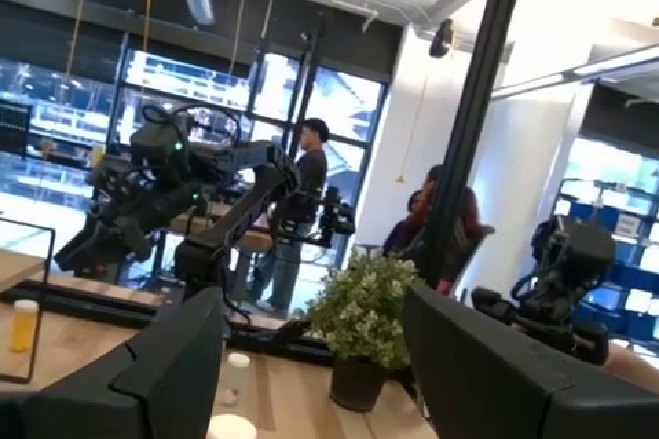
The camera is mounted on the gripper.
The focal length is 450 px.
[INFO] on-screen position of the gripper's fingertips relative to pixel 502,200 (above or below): below
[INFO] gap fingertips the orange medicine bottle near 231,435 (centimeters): 32.2
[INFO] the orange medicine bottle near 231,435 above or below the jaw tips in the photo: below
